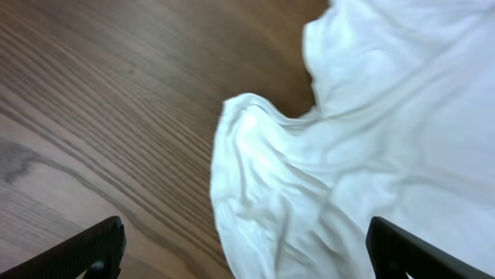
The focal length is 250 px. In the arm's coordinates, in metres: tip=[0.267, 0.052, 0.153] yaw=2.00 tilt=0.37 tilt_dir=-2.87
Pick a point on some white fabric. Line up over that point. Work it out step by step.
White fabric: pixel (385, 155)
Going straight down, the gripper lands at: (236, 157)
Error right in the image ~ 0.169 m
Error up in the image ~ 0.002 m
Image right, in the arm's axes = (cos(yaw), sin(yaw)) = (cos(2.00), sin(2.00)) = (-0.416, 0.909)
Image up, in the arm's axes = (-sin(yaw), cos(yaw)) = (-0.909, -0.416)
Move = error right * image right + error up * image up = 0.169 * (-0.416, 0.909) + 0.002 * (-0.909, -0.416) = (-0.072, 0.153) m
Target = tip + move = (0.267, 0.052) + (-0.072, 0.153) = (0.195, 0.205) m
Length of the move = sqrt((-0.072)**2 + 0.153**2) = 0.169 m
Lined up before the move (within 0.02 m)? 0.169 >= 0.02, so no
